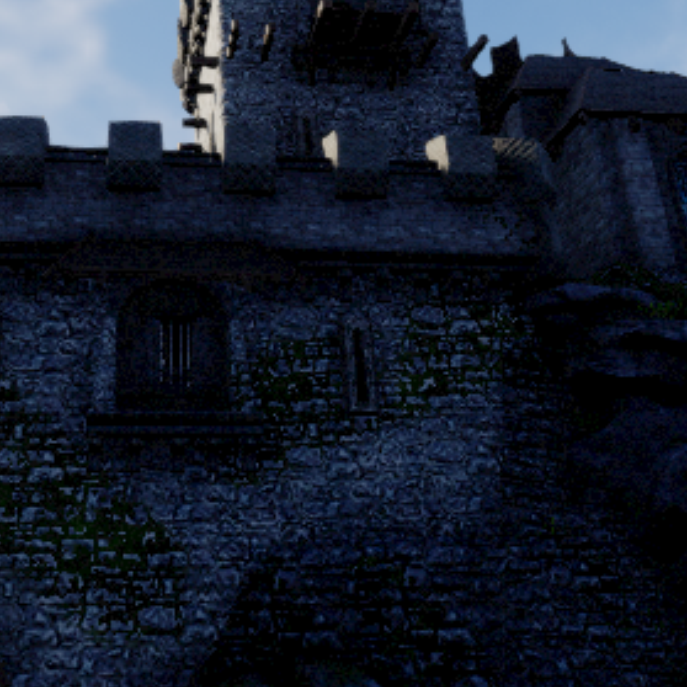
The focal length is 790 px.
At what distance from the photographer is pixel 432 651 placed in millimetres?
17767

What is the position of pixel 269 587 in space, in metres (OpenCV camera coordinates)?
(-1.73, 5.46, 17.69)

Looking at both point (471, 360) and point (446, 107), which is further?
point (446, 107)

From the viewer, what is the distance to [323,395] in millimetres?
19701

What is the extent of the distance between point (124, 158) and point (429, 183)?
826 cm

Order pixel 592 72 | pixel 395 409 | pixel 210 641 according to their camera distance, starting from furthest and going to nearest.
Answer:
pixel 592 72, pixel 395 409, pixel 210 641

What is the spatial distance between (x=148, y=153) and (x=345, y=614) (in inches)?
475

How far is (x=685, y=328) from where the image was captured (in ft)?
68.5

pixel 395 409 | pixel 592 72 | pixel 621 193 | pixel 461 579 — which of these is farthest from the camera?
pixel 592 72

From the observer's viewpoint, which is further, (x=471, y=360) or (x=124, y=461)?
(x=471, y=360)

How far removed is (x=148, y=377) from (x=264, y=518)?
4411 millimetres

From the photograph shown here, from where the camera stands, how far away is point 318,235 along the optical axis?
20.7m

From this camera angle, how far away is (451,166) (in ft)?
71.6

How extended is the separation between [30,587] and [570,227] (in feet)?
60.5

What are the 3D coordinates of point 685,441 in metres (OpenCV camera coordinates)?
(7.86, 2.31, 20.39)

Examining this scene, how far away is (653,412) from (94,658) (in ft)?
46.9

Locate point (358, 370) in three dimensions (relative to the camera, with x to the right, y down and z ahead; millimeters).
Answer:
(254, 661, 20075)

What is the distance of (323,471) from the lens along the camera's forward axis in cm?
1906

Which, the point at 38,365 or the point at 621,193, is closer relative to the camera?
the point at 38,365

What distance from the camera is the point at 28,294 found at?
18430mm

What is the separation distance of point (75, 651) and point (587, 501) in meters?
12.4

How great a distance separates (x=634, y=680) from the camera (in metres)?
18.5

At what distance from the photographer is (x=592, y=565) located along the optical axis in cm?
1958
